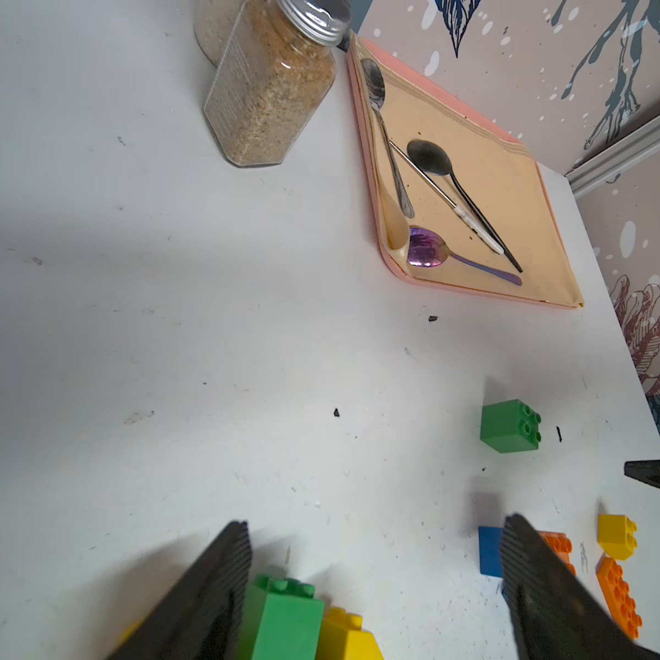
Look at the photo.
Can you tell me the distance from the gripper's fingers to the spice jar located at [273, 81]? Answer: 22.0 cm
how far left-right is the green brick located at [511, 420] relative to the hand Answer: right 12.2 cm
Depth estimate for the green brick located at [511, 420], please. Answer: 32.3 cm
